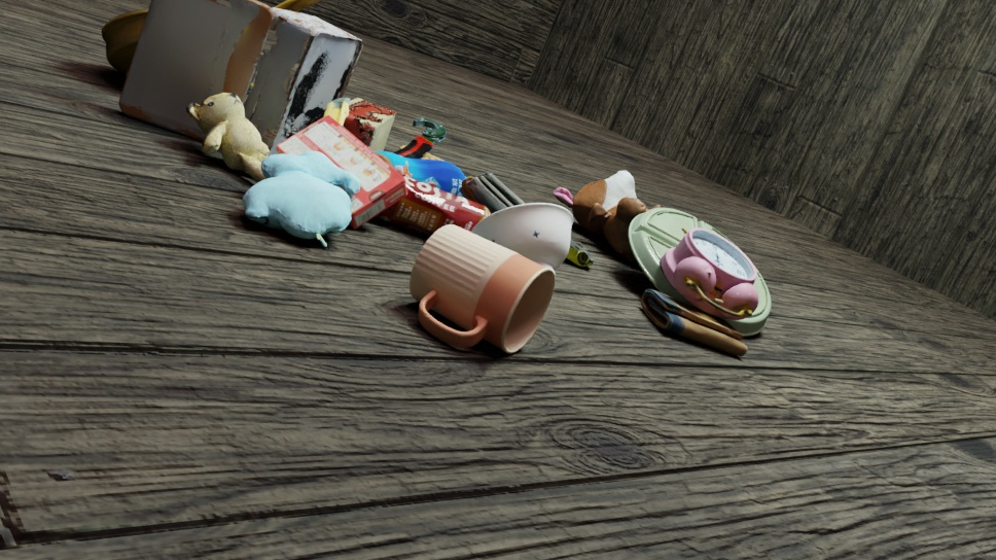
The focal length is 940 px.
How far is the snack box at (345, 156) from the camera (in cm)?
105.6
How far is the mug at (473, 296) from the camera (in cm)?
83.8
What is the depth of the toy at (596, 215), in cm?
145.9
